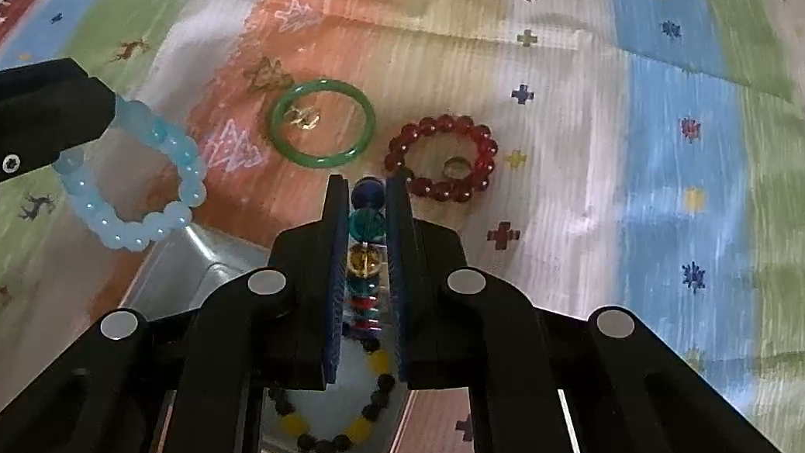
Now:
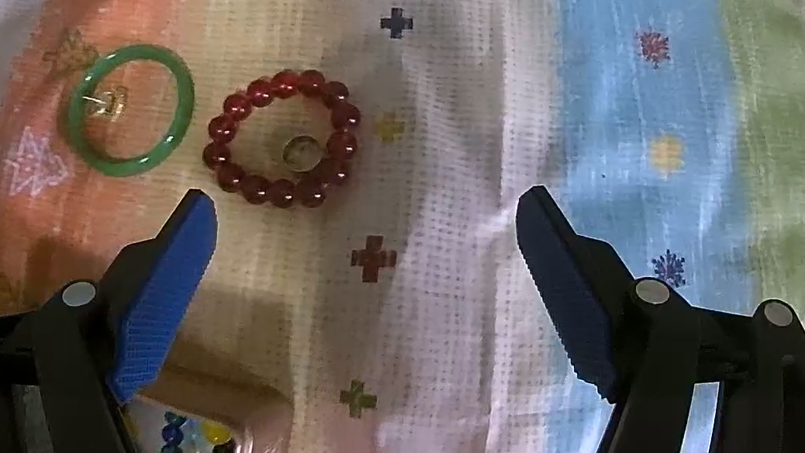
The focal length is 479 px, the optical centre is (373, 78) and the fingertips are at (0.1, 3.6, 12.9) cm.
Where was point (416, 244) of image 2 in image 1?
[531, 231]
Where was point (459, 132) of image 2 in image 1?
[560, 168]
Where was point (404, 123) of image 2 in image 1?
[526, 157]
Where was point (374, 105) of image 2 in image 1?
[506, 144]
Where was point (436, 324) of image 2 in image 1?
[541, 282]
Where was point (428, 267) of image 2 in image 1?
[538, 246]
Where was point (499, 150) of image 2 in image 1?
[585, 183]
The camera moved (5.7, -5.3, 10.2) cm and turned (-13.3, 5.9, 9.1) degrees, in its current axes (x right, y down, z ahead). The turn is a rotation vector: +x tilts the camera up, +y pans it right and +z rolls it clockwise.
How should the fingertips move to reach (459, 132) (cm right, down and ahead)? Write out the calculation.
In image 1: (560, 168)
Lens distortion: small
With the camera's turn undone = (560, 168) rotated by (13.3, -5.9, -9.1) degrees = (506, 30)
Parallax in y = 30 - 132 = -102 px
Pixels from centre = 30 - 78 = -48 px
Depth = (focal length * move down - pixels from centre * move ahead) / parallax = (479 * (-5.3) - (-48) * 10.2) / (-102) = (-2538.7 - (-489.6)) / (-102) = -2049.1 / (-102) = 20.1 cm
Right of the camera = (x - centre x) * depth / focal length = (459 - 373) * 20.1 / 479 = 3.6 cm
Down from the camera = (y - centre y) * depth / focal length = (132 - 78) * 20.1 / 479 = 2.3 cm
From the fingertips = (right, down, depth) - fingertips = (3.6, 2.3, 20.1) - (0.1, 3.6, 12.9) = (3.5, -1.3, 7.2) cm
Would the fingertips close on that exact spot? no
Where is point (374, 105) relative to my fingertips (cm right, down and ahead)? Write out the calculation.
In image 1: (506, 144)
Lens distortion: small
With the camera's turn undone = (506, 144) rotated by (13.3, -5.9, -9.1) degrees = (454, 15)
Parallax in y = 15 - 105 = -90 px
Pixels from centre = 15 - 78 = -63 px
Depth = (focal length * move down - pixels from centre * move ahead) / parallax = (479 * (-5.3) - (-63) * 10.2) / (-90) = (-2538.7 - (-642.6)) / (-90) = -1896.1 / (-90) = 21.1 cm
Right of the camera = (x - centre x) * depth / focal length = (374 - 373) * 21.1 / 479 = 0.0 cm
Down from the camera = (y - centre y) * depth / focal length = (105 - 78) * 21.1 / 479 = 1.2 cm
From the fingertips = (right, down, depth) - fingertips = (0.0, 1.2, 21.1) - (0.1, 3.6, 12.9) = (-0.1, -2.4, 8.2) cm
Would the fingertips close on that exact spot? no
